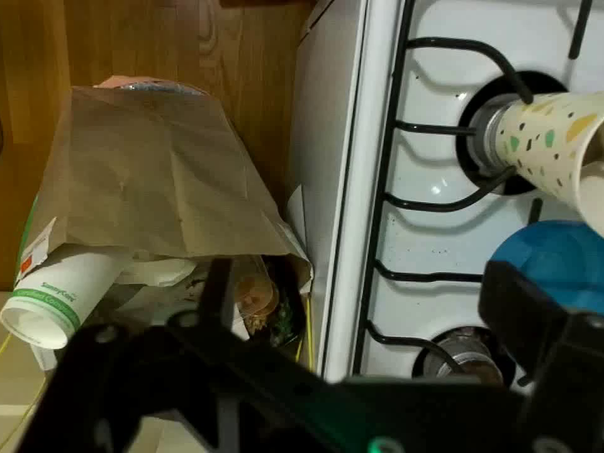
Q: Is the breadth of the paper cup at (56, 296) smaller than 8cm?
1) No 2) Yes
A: 2
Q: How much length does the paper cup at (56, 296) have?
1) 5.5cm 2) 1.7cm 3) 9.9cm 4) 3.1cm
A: 3
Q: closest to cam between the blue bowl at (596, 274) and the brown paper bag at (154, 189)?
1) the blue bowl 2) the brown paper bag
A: 1
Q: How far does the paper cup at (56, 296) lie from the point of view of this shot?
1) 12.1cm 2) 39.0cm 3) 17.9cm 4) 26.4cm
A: 2
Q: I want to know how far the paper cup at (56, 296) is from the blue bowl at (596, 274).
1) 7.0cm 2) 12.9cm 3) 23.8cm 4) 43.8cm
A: 4
